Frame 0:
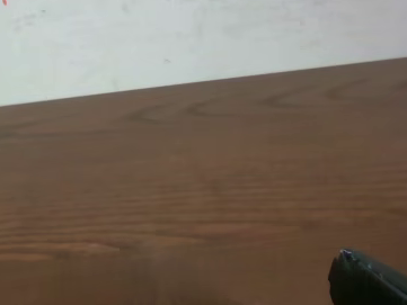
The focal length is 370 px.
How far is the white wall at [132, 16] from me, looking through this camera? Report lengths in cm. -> Depth: 55.0 centimeters.
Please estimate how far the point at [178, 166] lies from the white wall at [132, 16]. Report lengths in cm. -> Just about 27.4 centimeters.
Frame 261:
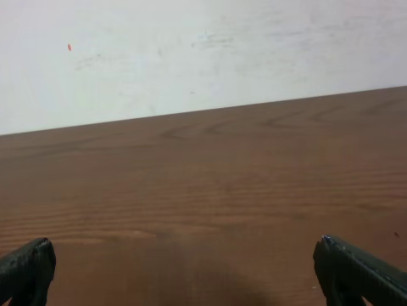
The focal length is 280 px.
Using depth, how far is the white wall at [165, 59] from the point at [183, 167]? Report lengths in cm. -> Straight line: 25.5 centimeters.
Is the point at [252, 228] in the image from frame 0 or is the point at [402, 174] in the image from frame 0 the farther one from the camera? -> That's the point at [402, 174] in the image from frame 0.
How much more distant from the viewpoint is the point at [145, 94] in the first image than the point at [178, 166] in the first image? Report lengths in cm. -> Estimated 16.9 centimeters.
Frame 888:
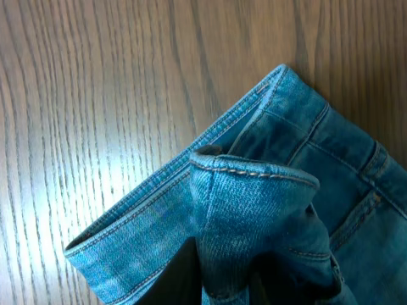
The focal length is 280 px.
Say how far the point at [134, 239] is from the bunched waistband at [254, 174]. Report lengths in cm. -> That's roughly 13.0 centimeters.
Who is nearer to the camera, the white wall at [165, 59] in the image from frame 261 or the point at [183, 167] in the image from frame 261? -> the point at [183, 167] in the image from frame 261
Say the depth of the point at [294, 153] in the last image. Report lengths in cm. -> Estimated at 18.1 centimeters.
